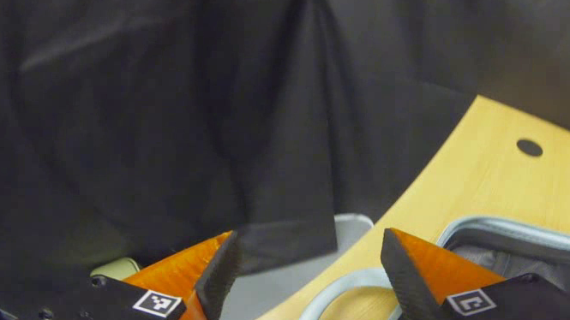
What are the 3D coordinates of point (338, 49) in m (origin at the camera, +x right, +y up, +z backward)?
(0.113, 0.272, -0.542)

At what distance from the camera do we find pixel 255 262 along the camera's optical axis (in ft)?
2.679

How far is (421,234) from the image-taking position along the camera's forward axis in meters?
0.225

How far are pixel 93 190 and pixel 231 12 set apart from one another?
49.8 centimetres

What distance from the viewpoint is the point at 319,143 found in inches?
25.20

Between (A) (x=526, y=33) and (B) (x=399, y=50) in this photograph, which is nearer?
(A) (x=526, y=33)

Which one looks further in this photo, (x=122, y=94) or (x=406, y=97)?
(x=406, y=97)

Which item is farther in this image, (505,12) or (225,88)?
(225,88)

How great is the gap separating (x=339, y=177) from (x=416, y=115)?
316mm

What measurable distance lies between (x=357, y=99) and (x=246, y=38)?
0.312 metres

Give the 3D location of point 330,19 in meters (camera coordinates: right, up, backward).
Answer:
(0.091, 0.333, -0.497)

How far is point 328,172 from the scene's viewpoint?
2.289 ft

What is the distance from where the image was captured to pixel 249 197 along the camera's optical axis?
0.689 meters

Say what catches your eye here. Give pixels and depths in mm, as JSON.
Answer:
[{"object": "wooden table", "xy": [536, 187], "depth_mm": 233}]

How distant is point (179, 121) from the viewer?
0.496 meters

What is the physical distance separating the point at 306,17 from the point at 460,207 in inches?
19.18

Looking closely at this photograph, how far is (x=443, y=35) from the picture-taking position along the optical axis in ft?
1.340

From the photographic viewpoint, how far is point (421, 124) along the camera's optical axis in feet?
1.879
